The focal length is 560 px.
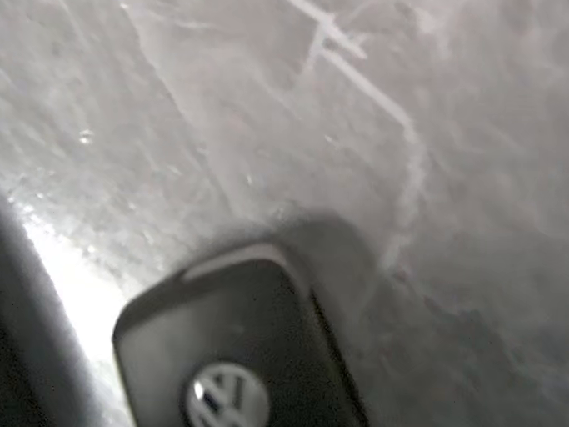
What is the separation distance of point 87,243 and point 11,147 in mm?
22

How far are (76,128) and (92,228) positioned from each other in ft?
0.06

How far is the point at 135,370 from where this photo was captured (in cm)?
9.3

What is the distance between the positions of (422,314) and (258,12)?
57 mm

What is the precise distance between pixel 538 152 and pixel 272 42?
0.160 ft

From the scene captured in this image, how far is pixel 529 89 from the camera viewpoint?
9.0 cm

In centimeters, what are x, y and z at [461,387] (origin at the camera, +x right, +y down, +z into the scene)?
(3.2, 2.8, 10.0)

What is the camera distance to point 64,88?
104mm

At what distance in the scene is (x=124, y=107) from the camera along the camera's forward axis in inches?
4.03

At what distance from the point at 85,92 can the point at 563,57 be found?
0.08 metres

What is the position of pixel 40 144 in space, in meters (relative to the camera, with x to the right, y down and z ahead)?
(-0.045, -0.012, 0.106)

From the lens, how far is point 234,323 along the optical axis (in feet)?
0.29

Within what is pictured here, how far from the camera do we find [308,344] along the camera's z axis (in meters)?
0.09

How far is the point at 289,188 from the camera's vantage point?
0.10m

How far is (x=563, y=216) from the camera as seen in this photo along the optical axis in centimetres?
9.2

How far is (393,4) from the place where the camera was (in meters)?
0.09

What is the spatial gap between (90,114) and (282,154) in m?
0.04

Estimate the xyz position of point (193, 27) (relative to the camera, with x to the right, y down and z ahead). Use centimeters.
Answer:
(-1.6, -3.1, 9.8)
